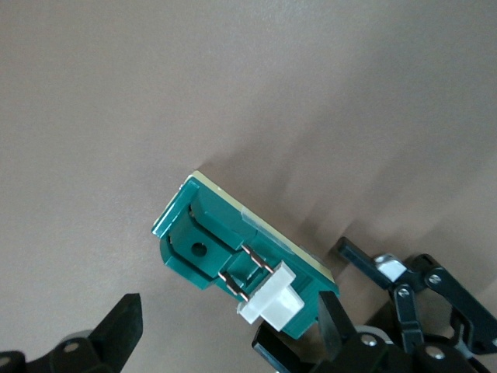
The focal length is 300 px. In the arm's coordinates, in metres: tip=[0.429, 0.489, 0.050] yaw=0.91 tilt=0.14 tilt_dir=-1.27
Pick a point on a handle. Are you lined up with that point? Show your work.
Handle: at (268, 303)
Going straight down, the gripper lands at: (233, 284)
Error right in the picture ≈ 0.021 m
Error up in the picture ≈ -0.007 m
Picture right, in the arm's axes = (cos(yaw), sin(yaw)) = (cos(0.91), sin(0.91)) = (0.614, 0.790)
Picture up, in the arm's axes = (-sin(yaw), cos(yaw)) = (-0.790, 0.614)
Move = error right × picture right + error up × picture up = 0.021 × (0.614, 0.790) + (-0.007) × (-0.790, 0.614) = (0.018, 0.012) m
New position = tip + move = (0.429, 0.489) + (0.018, 0.012) = (0.447, 0.501) m
Distance to move = √(0.018² + 0.012²) = 0.022 m
Lined up (within 0.02 m)? 0.022 ≥ 0.02, so no
